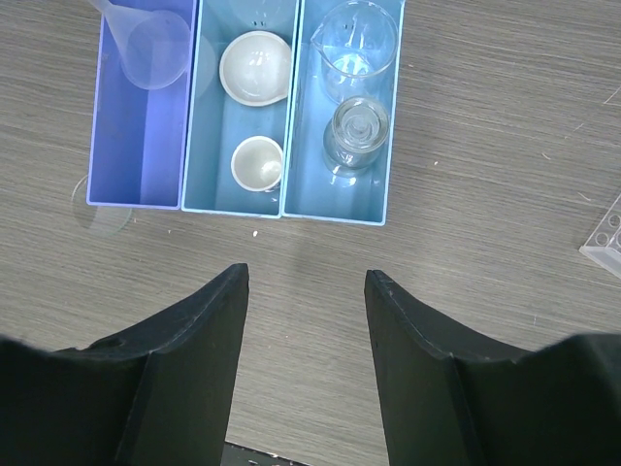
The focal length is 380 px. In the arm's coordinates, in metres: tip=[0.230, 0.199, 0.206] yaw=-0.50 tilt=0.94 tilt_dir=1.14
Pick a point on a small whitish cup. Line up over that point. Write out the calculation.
Small whitish cup: at (257, 157)
Where the gripper would land: (327, 265)
Offset right in the image ≈ -0.056 m
Offset up in the image ≈ 0.088 m
Image right, in the arm's axes = (cos(yaw), sin(yaw)) = (cos(-0.50), sin(-0.50)) = (0.878, -0.479)
Image up, in the arm's axes = (-sin(yaw), cos(yaw)) = (0.479, 0.878)
Move = offset right × image right + offset up × image up = -0.056 × (0.878, -0.479) + 0.088 × (0.479, 0.878) = (-0.007, 0.104) m
New position = tip + move = (0.230, 0.199) + (-0.007, 0.104) = (0.223, 0.303) m
Length of the move = √((-0.007)² + 0.104²) = 0.104 m
Already lined up (within 0.02 m)? 0.104 ≥ 0.02, so no
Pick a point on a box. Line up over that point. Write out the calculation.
Box: at (139, 123)
Where the gripper would land: (327, 265)
Offset right in the image ≈ -0.166 m
Offset up in the image ≈ 0.123 m
Image right, in the arm's axes = (cos(yaw), sin(yaw)) = (cos(-0.50), sin(-0.50)) = (0.878, -0.479)
Image up, in the arm's axes = (-sin(yaw), cos(yaw)) = (0.479, 0.878)
Move = offset right × image right + offset up × image up = -0.166 × (0.878, -0.479) + 0.123 × (0.479, 0.878) = (-0.087, 0.188) m
New position = tip + move = (0.230, 0.199) + (-0.087, 0.188) = (0.143, 0.387) m
Length of the move = √((-0.087)² + 0.188²) = 0.207 m
Already lined up (within 0.02 m)? 0.207 ≥ 0.02, so no
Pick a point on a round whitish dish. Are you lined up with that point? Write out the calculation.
Round whitish dish: at (255, 63)
Where the gripper would land: (327, 265)
Offset right in the image ≈ -0.061 m
Offset up in the image ≈ 0.173 m
Image right, in the arm's axes = (cos(yaw), sin(yaw)) = (cos(-0.50), sin(-0.50)) = (0.878, -0.479)
Image up, in the arm's axes = (-sin(yaw), cos(yaw)) = (0.479, 0.878)
Move = offset right × image right + offset up × image up = -0.061 × (0.878, -0.479) + 0.173 × (0.479, 0.878) = (0.029, 0.181) m
New position = tip + move = (0.230, 0.199) + (0.029, 0.181) = (0.259, 0.380) m
Length of the move = √(0.029² + 0.181²) = 0.183 m
Lined up (within 0.02 m)? 0.183 ≥ 0.02, so no
